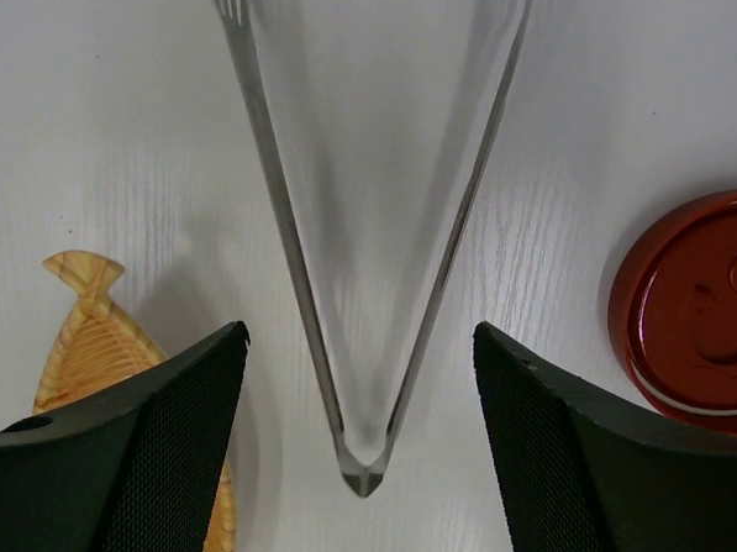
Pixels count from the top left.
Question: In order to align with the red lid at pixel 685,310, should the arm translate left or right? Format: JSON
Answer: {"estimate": "right"}

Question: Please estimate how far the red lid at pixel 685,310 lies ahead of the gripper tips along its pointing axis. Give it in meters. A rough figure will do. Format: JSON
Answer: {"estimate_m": 0.05}

